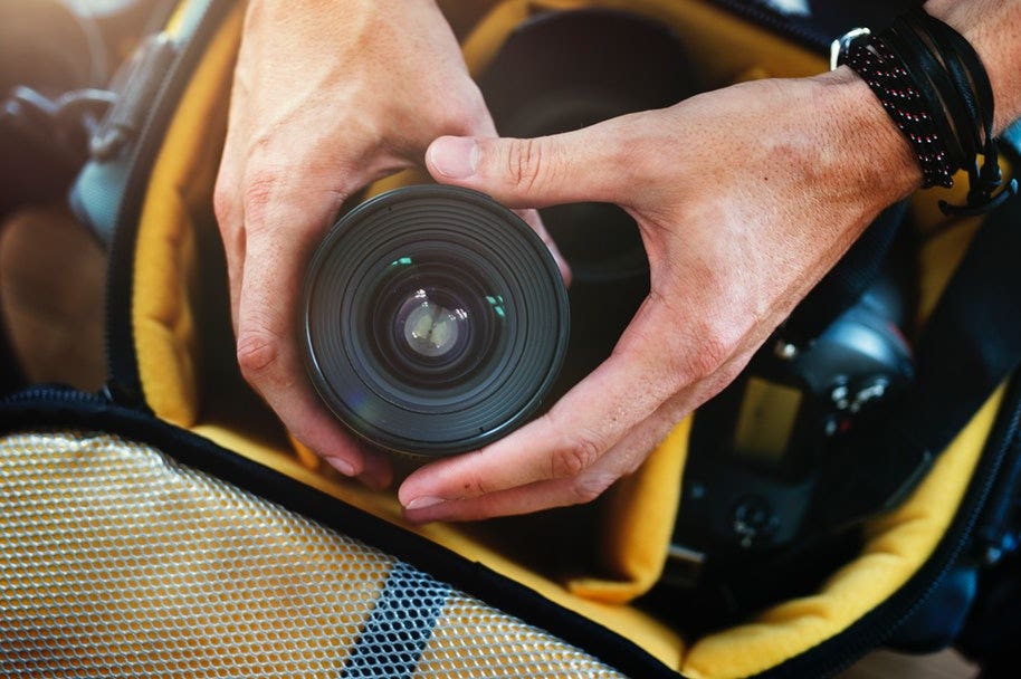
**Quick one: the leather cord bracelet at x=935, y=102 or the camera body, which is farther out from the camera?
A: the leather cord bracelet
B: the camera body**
B

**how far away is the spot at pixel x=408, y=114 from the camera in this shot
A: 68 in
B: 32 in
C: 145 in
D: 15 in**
D

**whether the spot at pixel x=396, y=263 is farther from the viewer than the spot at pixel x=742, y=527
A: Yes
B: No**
B

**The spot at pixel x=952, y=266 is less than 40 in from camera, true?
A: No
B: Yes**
B

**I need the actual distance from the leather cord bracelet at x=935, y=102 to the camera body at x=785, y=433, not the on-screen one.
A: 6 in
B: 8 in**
A

